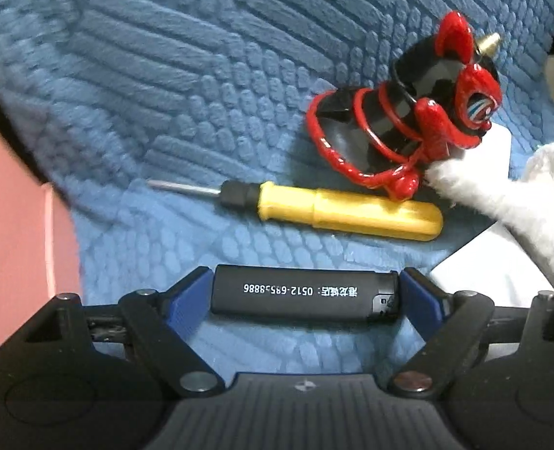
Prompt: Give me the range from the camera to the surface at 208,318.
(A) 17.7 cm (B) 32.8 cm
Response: A

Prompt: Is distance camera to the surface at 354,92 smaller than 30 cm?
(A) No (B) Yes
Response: B

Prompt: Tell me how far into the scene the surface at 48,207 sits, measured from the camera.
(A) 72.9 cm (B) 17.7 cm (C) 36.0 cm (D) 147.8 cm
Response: B

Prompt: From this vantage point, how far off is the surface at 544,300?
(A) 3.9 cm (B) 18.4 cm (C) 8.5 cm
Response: C

